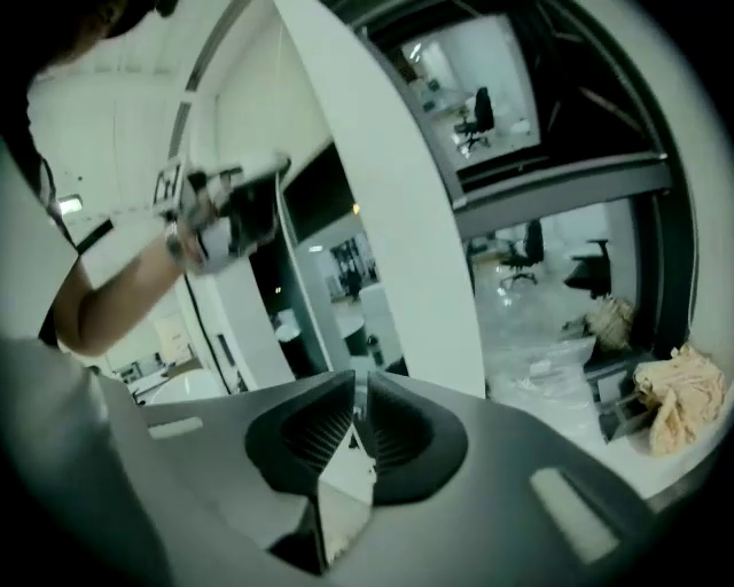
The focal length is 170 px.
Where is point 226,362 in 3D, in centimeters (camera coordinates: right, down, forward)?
(-167.2, 89.6, 162.8)

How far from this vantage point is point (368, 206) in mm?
172

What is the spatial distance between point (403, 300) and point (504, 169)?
1121 millimetres

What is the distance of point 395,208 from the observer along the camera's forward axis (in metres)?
0.16

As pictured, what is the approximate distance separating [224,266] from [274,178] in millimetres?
136

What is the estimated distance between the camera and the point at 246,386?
81.8 cm

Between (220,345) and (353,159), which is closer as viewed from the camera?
(353,159)

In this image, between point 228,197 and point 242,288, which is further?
point 242,288

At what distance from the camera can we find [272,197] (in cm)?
21.5

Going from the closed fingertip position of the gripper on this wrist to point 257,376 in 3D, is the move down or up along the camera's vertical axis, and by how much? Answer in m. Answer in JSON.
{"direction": "down", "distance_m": 0.344}

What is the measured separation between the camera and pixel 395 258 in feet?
0.56

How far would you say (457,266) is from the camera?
0.15 meters

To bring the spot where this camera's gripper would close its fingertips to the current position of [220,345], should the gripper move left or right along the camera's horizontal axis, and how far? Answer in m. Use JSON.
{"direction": "left", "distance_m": 1.732}

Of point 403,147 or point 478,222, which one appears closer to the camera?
point 403,147

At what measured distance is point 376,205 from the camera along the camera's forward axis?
0.547ft

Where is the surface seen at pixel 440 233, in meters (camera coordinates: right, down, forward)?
(0.066, -0.049, 0.144)

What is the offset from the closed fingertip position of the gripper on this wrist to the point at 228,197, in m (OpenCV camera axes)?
(-0.163, -0.164, 0.058)

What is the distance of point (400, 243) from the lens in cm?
16.4

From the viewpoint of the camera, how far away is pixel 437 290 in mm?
156

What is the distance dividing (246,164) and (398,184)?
0.18 metres

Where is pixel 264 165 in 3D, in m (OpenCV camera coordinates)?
(-0.123, -0.147, 0.164)

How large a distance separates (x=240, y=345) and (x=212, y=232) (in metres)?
0.66

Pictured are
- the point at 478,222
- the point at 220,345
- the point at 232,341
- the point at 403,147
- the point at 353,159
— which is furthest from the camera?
the point at 220,345

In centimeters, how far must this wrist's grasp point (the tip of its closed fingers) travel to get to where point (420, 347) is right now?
8.7

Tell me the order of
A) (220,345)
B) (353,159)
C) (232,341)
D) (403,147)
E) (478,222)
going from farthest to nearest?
(220,345) > (232,341) > (478,222) > (353,159) > (403,147)

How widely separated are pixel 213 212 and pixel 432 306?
285 millimetres

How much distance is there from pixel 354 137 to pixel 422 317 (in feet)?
0.68
